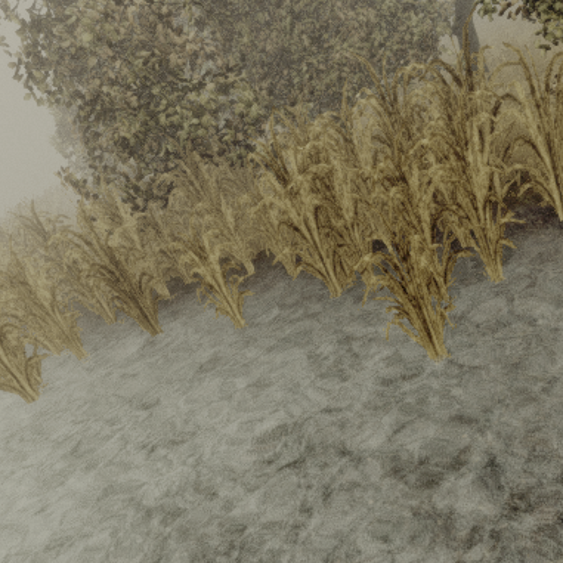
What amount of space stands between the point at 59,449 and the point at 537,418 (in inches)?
174

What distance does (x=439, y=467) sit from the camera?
277cm

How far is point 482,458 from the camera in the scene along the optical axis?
269 centimetres

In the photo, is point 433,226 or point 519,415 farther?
point 433,226

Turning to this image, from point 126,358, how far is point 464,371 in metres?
4.36

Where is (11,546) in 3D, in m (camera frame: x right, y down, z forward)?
(-2.15, 2.11, 3.92)

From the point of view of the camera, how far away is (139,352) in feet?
20.2

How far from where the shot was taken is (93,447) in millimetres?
4669

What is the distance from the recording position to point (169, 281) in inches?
325

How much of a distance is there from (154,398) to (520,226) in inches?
164

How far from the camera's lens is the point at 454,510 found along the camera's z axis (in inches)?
98.5

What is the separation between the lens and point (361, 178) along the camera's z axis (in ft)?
17.9

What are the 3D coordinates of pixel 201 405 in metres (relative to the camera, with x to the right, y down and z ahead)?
(-0.73, 1.15, 4.46)

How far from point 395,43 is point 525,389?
7935 mm

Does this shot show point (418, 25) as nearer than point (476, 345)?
No

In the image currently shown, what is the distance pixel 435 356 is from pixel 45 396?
16.5 ft

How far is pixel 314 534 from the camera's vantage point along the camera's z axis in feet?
9.07

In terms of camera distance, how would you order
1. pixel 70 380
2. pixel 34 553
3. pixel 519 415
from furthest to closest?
pixel 70 380
pixel 34 553
pixel 519 415

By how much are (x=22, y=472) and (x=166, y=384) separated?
61.8 inches

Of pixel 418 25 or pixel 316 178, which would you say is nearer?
pixel 316 178

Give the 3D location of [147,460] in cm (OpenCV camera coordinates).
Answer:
(-114, 152, 411)

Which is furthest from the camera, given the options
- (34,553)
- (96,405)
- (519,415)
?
(96,405)

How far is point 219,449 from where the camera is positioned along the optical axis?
3.81 m
